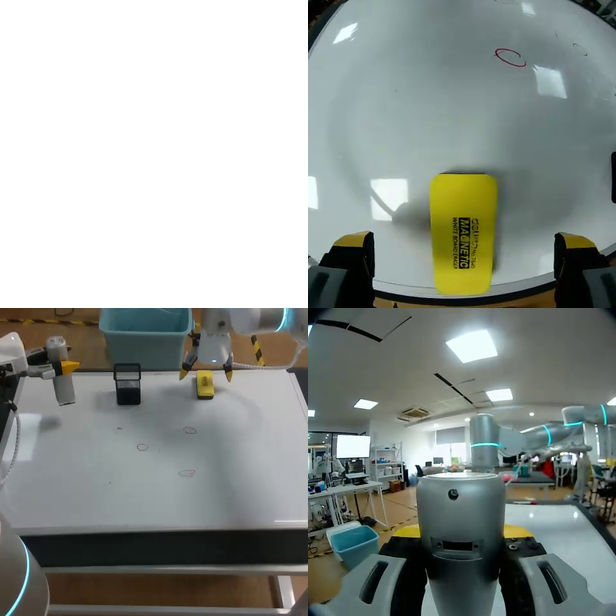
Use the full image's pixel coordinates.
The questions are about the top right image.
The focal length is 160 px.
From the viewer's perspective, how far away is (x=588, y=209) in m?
0.139

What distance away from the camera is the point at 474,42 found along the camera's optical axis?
0.158 metres

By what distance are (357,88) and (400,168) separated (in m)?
0.111

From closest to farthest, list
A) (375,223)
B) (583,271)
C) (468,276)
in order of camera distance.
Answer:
(583,271)
(468,276)
(375,223)

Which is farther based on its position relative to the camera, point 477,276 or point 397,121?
point 397,121

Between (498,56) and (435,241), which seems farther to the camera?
(498,56)

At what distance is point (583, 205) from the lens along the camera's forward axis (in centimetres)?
13.9

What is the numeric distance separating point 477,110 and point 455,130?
0.093 ft

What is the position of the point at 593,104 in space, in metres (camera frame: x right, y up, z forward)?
(0.176, 0.071, 0.156)

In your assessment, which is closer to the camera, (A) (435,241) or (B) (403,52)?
(A) (435,241)

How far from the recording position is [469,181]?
0.374 feet

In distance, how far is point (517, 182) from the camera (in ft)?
0.460

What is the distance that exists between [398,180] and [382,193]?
0.022 metres

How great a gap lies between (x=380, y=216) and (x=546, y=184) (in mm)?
165

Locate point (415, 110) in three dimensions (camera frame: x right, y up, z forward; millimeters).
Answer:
(-44, 42, 145)

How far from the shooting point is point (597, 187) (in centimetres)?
14.2

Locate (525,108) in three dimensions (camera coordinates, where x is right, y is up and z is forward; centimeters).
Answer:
(6.3, 4.7, 14.9)

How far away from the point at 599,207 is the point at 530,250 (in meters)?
0.111

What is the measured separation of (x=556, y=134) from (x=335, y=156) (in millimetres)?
239

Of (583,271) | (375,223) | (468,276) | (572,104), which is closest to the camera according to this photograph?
(583,271)

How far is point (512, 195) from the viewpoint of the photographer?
5.45 inches

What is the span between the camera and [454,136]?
14.3 cm

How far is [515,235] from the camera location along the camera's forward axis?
5.27 inches
